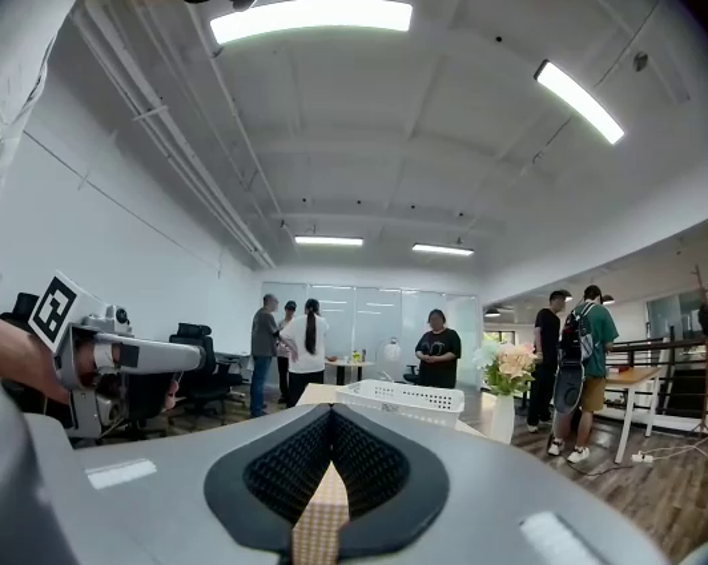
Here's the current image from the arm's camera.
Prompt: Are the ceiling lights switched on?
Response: Yes, the ceiling lights are on.

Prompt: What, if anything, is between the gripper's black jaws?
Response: A yellowish checkered object with a pointed tip is between the jaws.

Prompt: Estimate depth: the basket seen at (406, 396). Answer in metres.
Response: Approximately 0.65 metres

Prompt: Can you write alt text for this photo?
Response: A wide-angle view from a gripper in a bright white room, with people standing around beyond a white basket and a vase of flowers.

